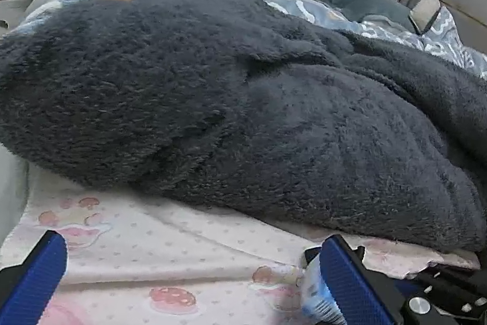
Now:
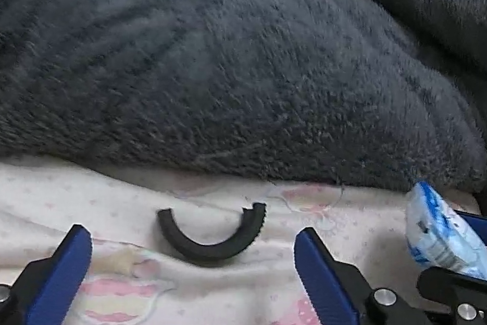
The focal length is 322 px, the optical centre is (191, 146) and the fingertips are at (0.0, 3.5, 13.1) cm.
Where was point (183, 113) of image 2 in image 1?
[329, 193]
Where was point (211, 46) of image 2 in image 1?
[343, 153]
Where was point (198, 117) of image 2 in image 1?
[336, 196]
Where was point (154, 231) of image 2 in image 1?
[303, 261]
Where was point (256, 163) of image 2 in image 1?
[356, 224]
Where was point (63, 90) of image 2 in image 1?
[265, 171]
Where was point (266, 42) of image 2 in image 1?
[371, 153]
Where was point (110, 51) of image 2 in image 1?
[294, 151]
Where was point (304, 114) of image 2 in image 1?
[387, 198]
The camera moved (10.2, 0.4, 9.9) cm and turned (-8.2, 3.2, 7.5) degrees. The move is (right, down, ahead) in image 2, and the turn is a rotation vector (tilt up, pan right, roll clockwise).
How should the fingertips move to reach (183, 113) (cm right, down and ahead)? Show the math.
In image 1: (329, 193)
Lens distortion: too large to triangulate
Estimated depth ≈ 14.9 cm
Right of the camera = (x - centre x) * depth / focal length = (183 - 191) * 14.9 / 322 = -0.4 cm
Down from the camera = (y - centre y) * depth / focal length = (113 - 146) * 14.9 / 322 = -1.5 cm
From the fingertips = (right, down, depth) - fingertips = (-0.4, -1.5, 14.9) - (0.0, 3.5, 13.1) = (-0.4, -5.0, 1.8) cm
Between the fingers? no
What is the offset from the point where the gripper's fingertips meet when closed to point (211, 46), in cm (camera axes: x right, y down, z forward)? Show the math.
In image 1: (343, 153)
Lens distortion: too large to triangulate
Estimated depth ≈ 15.4 cm
Right of the camera = (x - centre x) * depth / focal length = (211 - 191) * 15.4 / 322 = 1.0 cm
Down from the camera = (y - centre y) * depth / focal length = (46 - 146) * 15.4 / 322 = -4.8 cm
From the fingertips = (right, down, depth) - fingertips = (1.0, -4.8, 15.4) - (0.0, 3.5, 13.1) = (1.0, -8.3, 2.3) cm
Between the fingers? no
